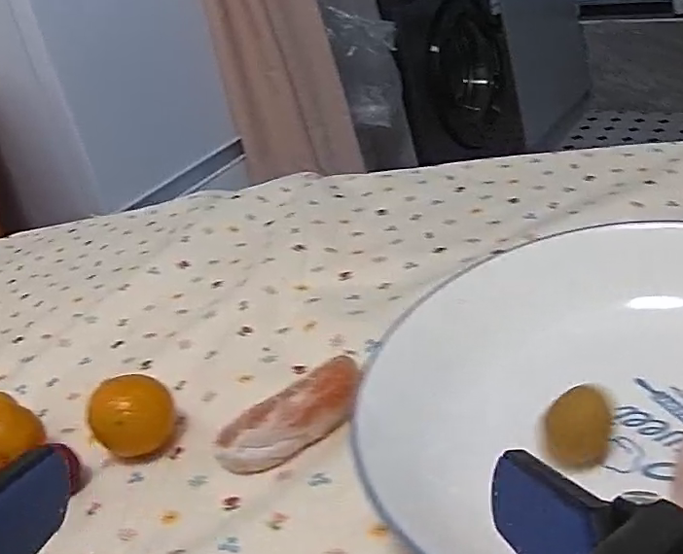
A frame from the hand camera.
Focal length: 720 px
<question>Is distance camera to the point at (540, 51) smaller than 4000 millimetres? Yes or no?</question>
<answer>yes</answer>
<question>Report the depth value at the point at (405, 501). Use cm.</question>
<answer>about 21.5 centimetres</answer>
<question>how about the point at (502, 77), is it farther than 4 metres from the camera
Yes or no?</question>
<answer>no</answer>
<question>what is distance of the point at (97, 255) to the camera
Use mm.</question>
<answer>about 552 millimetres</answer>
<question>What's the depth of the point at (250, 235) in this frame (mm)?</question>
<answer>about 510 millimetres</answer>
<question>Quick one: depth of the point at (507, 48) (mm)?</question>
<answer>about 2094 millimetres</answer>
